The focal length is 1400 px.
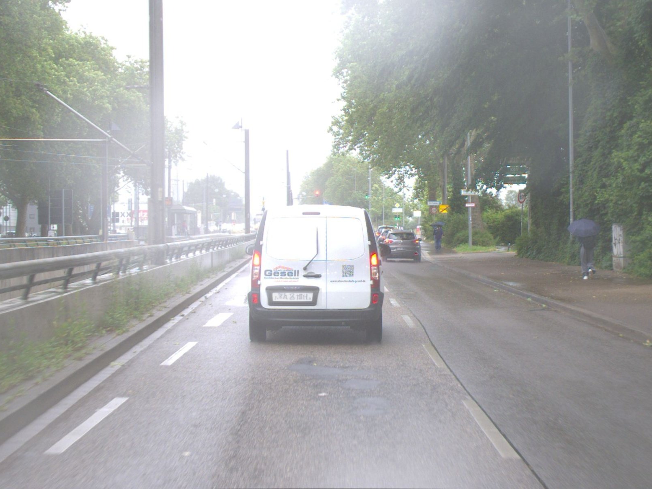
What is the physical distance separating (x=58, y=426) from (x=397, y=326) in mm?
10707

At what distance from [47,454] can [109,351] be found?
5.81 m

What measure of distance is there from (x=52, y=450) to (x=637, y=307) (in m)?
17.1

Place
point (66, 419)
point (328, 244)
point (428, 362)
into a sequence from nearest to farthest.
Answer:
1. point (66, 419)
2. point (428, 362)
3. point (328, 244)

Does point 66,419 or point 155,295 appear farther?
point 155,295

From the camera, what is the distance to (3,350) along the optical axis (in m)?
11.7

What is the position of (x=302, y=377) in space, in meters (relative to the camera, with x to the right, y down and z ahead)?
(-0.24, 1.31, 13.87)

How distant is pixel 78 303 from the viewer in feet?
50.7

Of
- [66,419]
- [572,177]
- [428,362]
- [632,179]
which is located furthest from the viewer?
[572,177]

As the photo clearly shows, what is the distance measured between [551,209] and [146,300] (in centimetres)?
3737

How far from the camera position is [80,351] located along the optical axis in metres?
14.4

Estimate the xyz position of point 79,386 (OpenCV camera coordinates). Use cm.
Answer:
(-220, 125, 1244)

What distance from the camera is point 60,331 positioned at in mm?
14454

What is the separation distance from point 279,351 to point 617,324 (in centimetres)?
710

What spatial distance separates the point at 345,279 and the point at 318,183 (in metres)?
1.22

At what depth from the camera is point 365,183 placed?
17.1 m

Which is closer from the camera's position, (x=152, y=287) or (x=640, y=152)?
(x=152, y=287)

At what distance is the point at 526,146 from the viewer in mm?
52150

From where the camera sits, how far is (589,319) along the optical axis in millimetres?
23700

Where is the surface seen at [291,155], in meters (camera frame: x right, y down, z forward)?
(-0.42, -1.09, 17.09)

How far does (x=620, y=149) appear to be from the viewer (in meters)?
43.7

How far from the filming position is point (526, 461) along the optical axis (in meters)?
9.12
